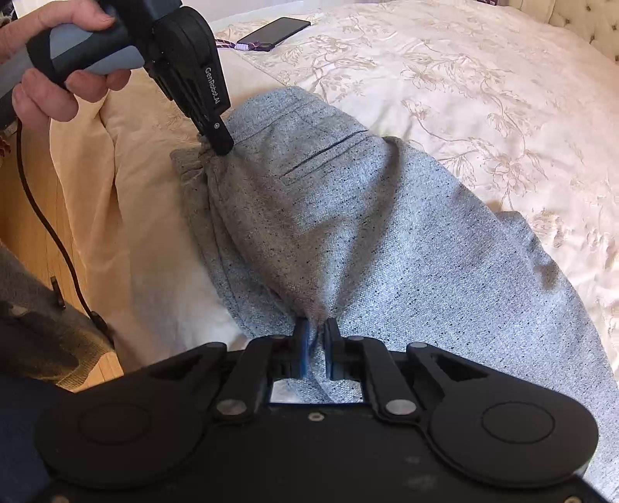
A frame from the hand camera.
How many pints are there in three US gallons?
24 pints
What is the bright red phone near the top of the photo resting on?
The phone isn't bright red but dark, and it is resting on the pale bedcover.
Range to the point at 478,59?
Looks like 41 cm.
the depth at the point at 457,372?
About 7 cm from the camera.
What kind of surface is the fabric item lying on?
A bed with a pale embroidered cover
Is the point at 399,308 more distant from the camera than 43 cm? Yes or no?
no
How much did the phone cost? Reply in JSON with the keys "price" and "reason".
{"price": null, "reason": "The photo doesn't show what the phone cost."}
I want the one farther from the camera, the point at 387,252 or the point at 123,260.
The point at 123,260 sits farther back.
